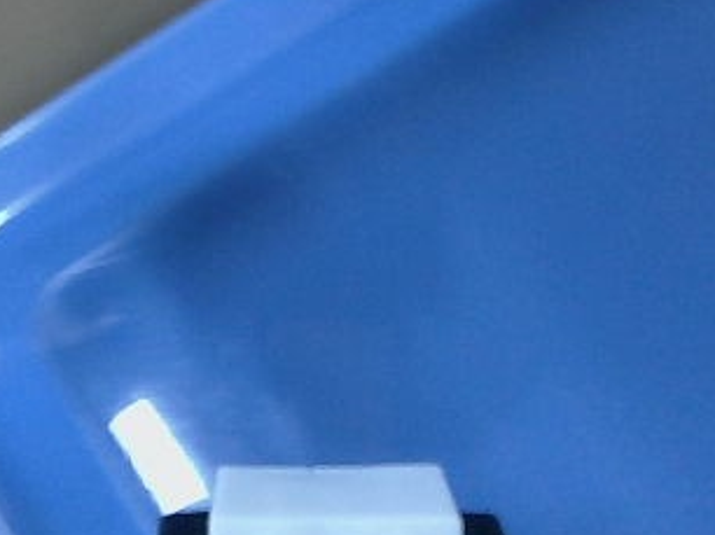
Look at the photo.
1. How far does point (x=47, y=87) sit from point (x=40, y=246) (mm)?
31 mm
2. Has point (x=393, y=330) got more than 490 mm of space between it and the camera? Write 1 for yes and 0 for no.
0
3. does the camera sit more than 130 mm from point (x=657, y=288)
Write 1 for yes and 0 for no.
1
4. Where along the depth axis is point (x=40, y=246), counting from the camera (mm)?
206 mm
